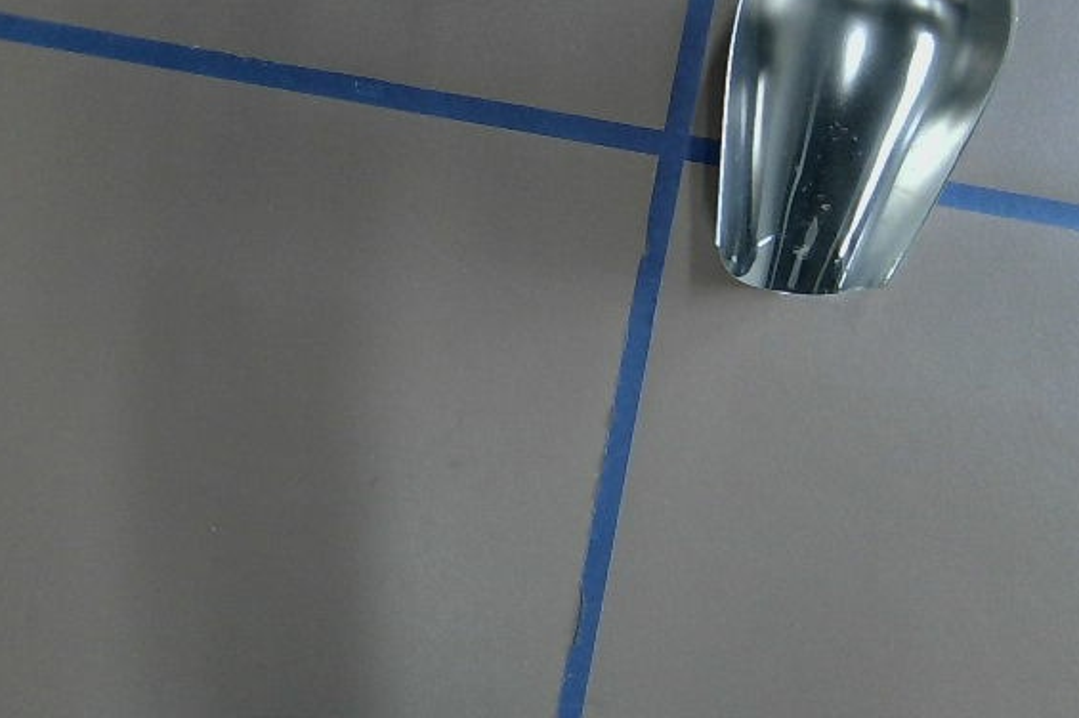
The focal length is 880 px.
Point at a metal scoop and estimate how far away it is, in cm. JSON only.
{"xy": [862, 90], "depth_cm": 32.1}
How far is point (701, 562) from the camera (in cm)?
35.7
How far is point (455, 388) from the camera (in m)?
0.350
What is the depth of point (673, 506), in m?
0.355
